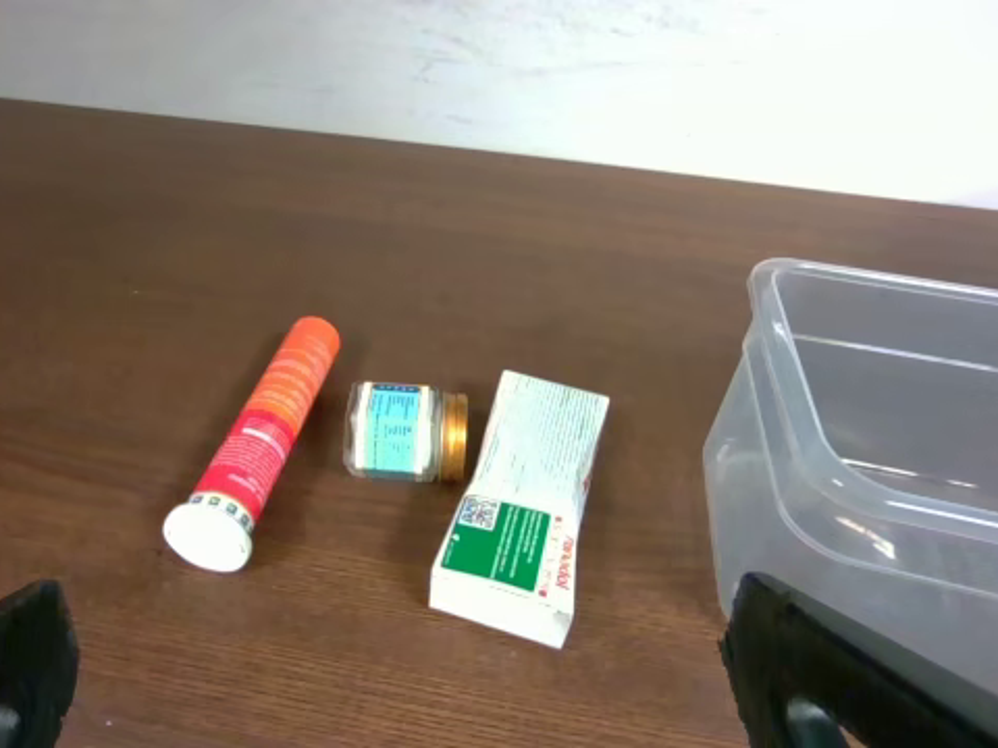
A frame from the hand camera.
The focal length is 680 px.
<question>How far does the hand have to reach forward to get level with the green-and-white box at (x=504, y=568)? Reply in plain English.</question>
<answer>116 mm ahead.</answer>
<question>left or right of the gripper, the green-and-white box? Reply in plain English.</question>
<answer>Hmm, right.</answer>
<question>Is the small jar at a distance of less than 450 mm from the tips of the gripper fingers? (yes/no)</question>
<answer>Yes.</answer>
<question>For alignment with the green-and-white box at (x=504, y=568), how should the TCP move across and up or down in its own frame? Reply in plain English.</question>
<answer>Move 35 mm right and 96 mm down.</answer>
